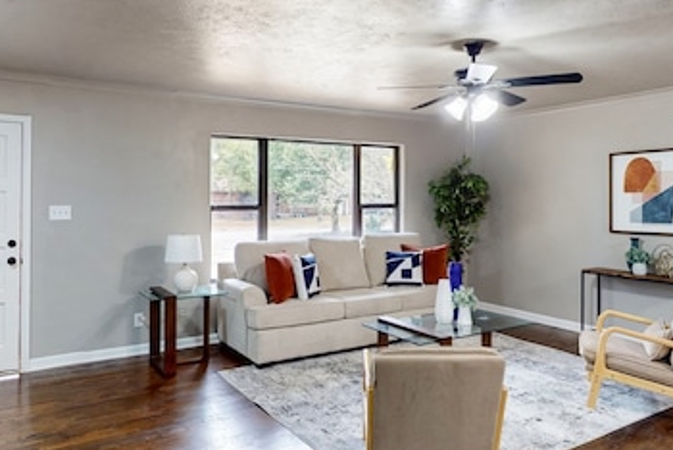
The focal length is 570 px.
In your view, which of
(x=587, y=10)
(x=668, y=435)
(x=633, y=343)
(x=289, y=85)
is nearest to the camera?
(x=587, y=10)

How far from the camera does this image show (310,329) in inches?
197

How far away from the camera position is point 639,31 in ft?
11.0

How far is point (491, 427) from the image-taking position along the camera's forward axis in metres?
2.72

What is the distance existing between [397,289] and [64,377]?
310 centimetres

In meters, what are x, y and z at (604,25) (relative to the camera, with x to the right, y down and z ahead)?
(1.54, -1.15, 3.24)

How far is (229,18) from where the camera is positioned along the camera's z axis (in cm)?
312

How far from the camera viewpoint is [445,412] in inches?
105

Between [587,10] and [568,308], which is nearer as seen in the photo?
[587,10]

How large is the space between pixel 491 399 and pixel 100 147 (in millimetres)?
3873

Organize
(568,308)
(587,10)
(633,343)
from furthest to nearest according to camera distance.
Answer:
(568,308), (633,343), (587,10)

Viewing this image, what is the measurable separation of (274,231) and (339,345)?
1.50m

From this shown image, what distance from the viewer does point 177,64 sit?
4174 millimetres

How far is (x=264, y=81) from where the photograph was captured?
4.78 m

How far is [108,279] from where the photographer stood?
502cm

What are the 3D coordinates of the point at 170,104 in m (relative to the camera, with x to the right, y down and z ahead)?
(-1.55, -1.13, 5.24)

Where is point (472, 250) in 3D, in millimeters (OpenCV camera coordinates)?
(1695, 312, 7176)

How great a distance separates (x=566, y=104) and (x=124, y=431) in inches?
202

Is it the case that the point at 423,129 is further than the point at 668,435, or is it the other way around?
the point at 423,129

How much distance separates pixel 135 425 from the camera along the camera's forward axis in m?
3.60

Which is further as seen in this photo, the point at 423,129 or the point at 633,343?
the point at 423,129

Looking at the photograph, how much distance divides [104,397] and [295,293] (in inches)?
69.9

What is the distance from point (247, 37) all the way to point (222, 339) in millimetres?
3020
